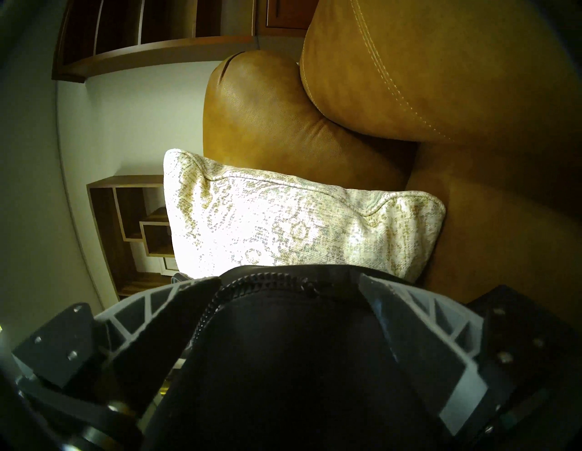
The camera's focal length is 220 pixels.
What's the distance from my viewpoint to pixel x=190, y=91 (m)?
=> 1.35 m
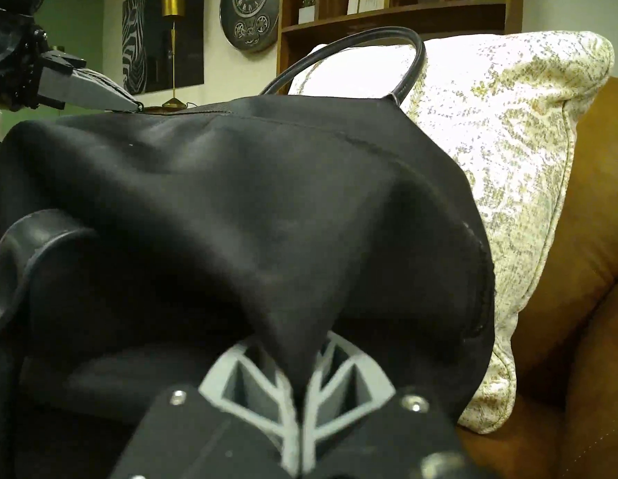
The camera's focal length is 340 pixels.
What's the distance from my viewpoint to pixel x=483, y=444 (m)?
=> 0.28 m
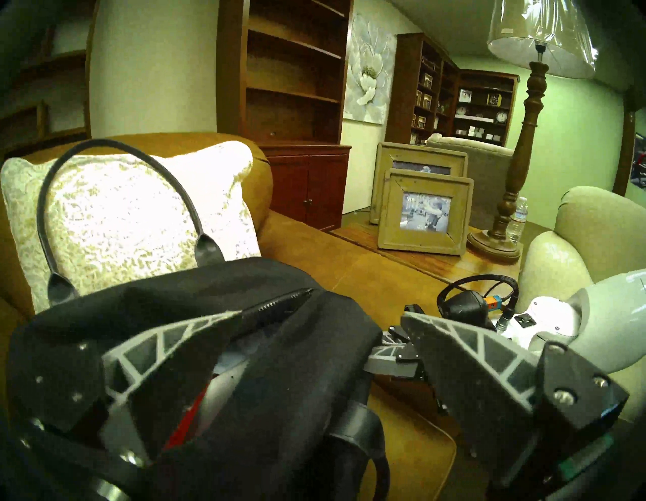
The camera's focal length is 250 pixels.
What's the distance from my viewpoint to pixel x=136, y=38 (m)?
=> 0.97 m
